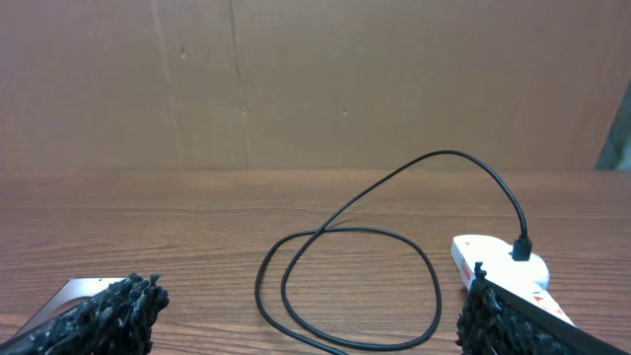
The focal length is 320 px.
- After a 8 centimetres push forward along its pointing axis, is the end effector still shy of the connector seen at [523, 247]?
(A) No (B) Yes
- B
- What direction, left or right, puts the gripper in line with the connector seen at [523, 247]?
(A) right (B) left
- A
